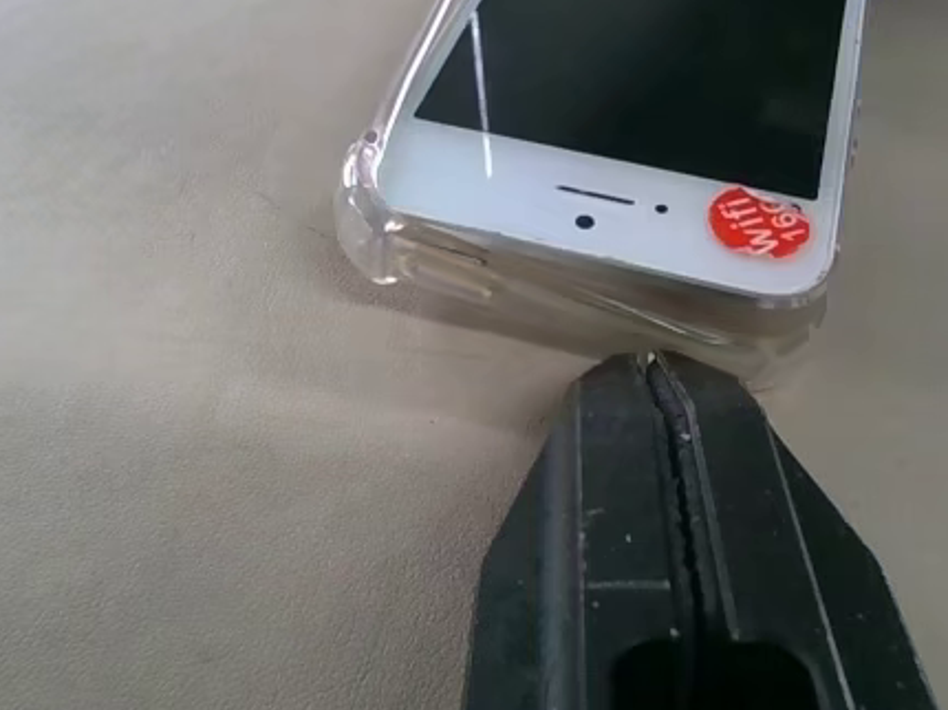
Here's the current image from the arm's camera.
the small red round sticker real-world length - 0.5 inches
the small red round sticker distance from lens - 4.1 inches
